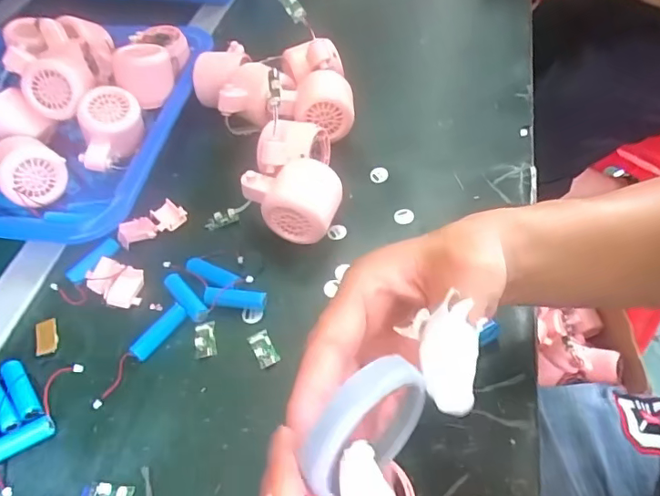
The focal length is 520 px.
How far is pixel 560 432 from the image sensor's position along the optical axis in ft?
1.397

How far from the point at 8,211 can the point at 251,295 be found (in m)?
0.253

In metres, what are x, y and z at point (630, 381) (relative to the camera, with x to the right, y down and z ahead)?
(0.494, 0.219, 0.857)

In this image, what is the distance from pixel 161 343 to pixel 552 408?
324 millimetres

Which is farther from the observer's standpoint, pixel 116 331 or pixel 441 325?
pixel 116 331

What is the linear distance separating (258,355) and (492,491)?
177mm

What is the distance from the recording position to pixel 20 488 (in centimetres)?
33.6

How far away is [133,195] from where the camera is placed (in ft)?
1.557

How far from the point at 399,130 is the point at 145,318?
30.2 cm

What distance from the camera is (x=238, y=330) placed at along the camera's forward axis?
39.9 centimetres

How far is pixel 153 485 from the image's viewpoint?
13.05 inches

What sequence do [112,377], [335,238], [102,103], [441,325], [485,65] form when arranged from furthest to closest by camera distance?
[485,65] > [102,103] > [335,238] > [112,377] > [441,325]

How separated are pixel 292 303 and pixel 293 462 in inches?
9.42

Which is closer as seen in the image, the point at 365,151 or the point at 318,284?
the point at 318,284

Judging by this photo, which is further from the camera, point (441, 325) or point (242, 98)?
point (242, 98)

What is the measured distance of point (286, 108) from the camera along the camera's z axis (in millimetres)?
497

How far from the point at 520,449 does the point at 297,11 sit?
0.422 m

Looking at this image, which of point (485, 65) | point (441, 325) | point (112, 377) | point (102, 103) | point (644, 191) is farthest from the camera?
point (485, 65)

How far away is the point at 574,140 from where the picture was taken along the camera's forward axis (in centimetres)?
73.9

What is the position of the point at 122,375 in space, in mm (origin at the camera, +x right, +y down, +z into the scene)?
(-154, 94, 386)

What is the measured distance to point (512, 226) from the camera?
288 mm

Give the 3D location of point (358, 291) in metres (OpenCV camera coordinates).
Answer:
(0.013, 0.019, 0.235)

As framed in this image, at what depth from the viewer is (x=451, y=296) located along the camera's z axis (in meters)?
0.221
